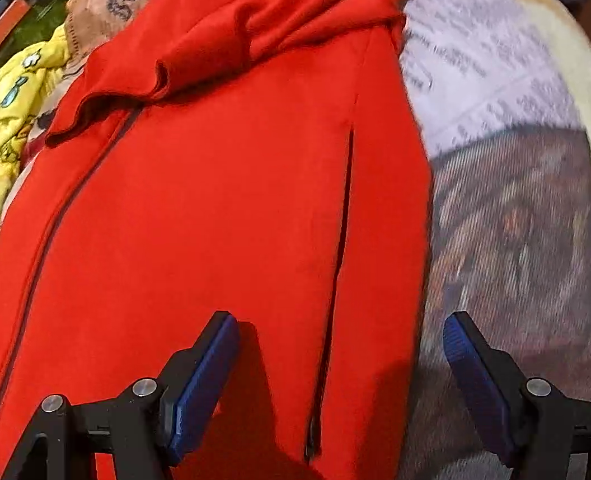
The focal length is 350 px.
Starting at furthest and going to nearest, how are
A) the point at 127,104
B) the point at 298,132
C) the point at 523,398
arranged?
the point at 127,104, the point at 298,132, the point at 523,398

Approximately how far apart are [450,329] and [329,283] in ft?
0.150

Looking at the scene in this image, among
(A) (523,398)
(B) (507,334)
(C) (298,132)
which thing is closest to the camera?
(A) (523,398)

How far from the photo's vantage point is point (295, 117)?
0.166m

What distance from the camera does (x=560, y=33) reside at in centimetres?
16.4

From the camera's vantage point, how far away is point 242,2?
21.3cm

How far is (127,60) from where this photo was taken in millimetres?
260

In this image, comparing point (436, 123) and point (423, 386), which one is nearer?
point (423, 386)

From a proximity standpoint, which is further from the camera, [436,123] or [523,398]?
[436,123]

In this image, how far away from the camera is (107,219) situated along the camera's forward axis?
165mm

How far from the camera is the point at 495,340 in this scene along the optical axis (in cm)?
9.9

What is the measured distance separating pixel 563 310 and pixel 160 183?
0.621 ft

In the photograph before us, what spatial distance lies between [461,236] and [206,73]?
18.8cm

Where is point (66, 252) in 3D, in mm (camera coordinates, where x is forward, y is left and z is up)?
(162, 129, -8)

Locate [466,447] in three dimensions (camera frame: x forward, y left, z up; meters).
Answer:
(0.086, -0.052, -0.067)

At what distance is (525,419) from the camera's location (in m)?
0.058

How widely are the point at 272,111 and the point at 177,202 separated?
6.8 centimetres

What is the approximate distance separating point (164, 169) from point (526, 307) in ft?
0.586

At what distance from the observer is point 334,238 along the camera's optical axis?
0.130 m

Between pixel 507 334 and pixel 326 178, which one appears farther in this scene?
pixel 326 178

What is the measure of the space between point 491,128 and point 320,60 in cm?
10.5

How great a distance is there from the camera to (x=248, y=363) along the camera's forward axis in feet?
0.384

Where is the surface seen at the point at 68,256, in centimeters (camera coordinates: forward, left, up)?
(16.0, 12.6, -1.0)
